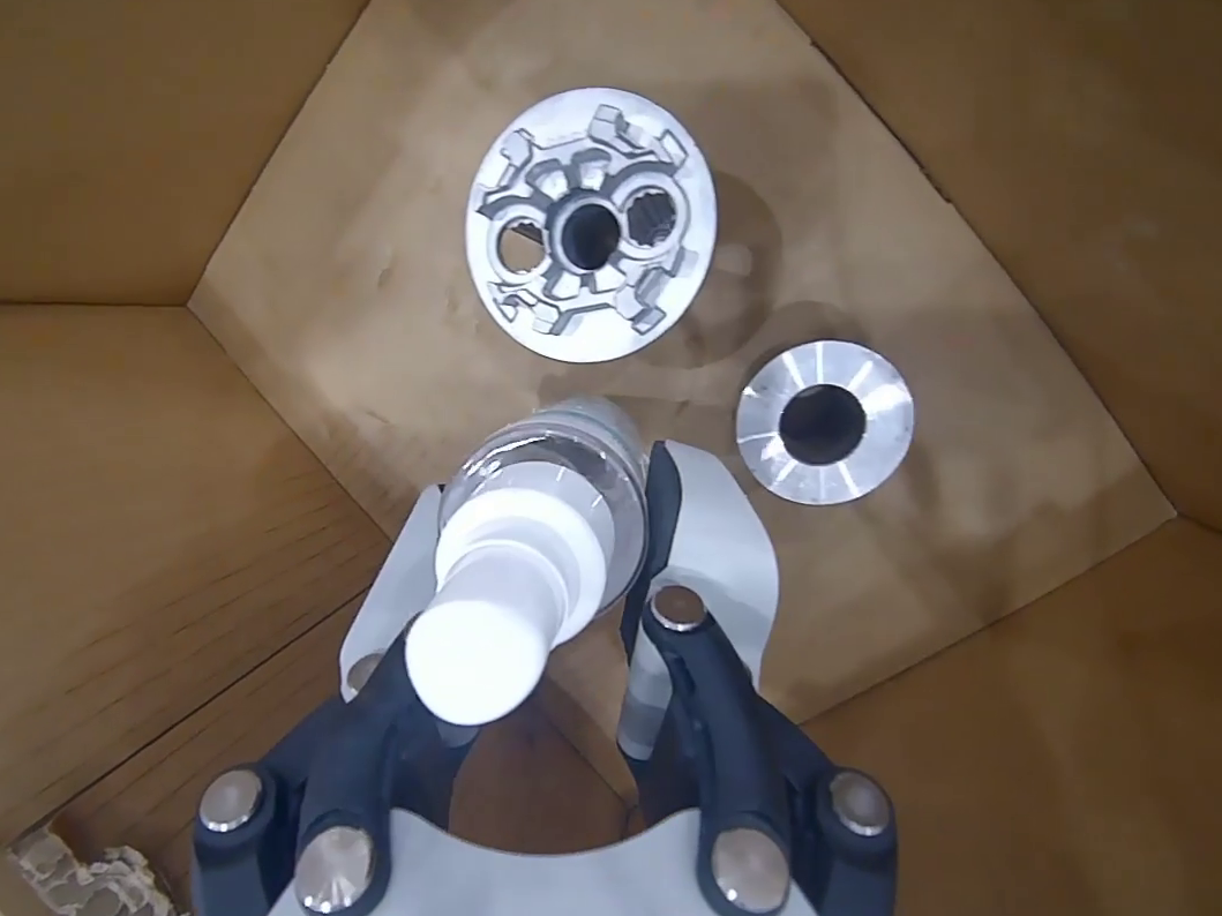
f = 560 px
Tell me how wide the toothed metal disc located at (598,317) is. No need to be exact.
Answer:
6 centimeters
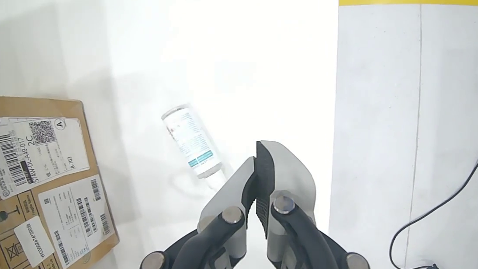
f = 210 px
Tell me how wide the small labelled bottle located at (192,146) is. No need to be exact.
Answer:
5 centimeters
